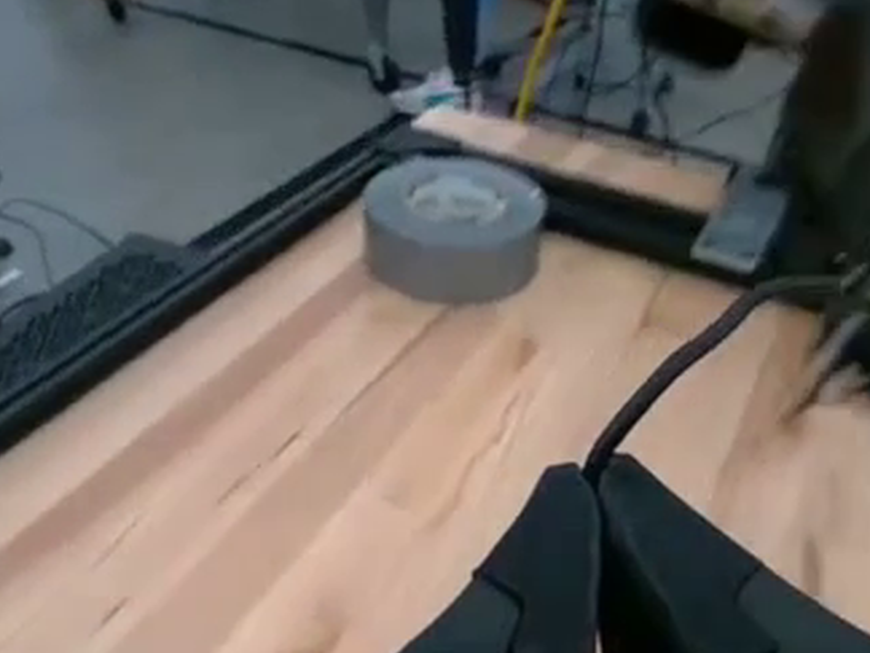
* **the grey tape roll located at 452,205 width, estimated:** 0.13 m
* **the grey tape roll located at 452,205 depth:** 0.65 m
